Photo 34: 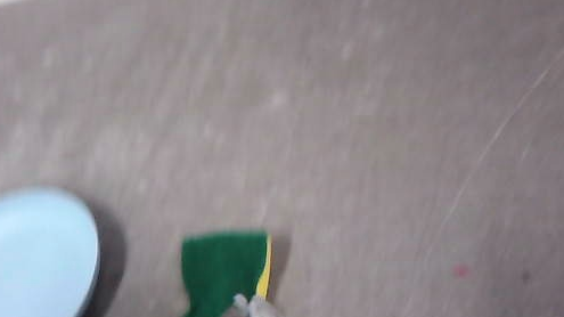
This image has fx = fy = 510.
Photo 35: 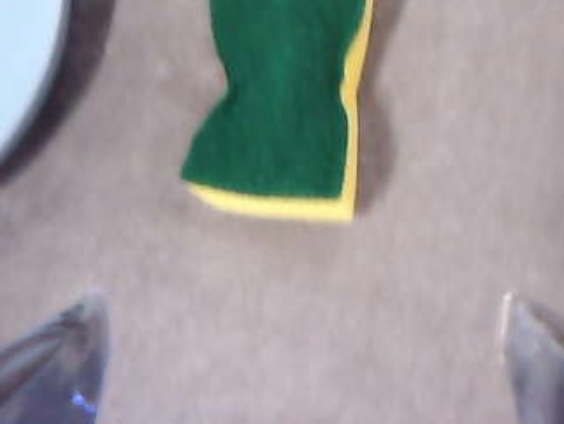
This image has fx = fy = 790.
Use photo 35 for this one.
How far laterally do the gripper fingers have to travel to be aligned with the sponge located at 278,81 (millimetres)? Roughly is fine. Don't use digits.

Eleven millimetres to the left.

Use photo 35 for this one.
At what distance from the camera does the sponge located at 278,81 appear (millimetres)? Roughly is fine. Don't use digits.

Three hundred four millimetres.

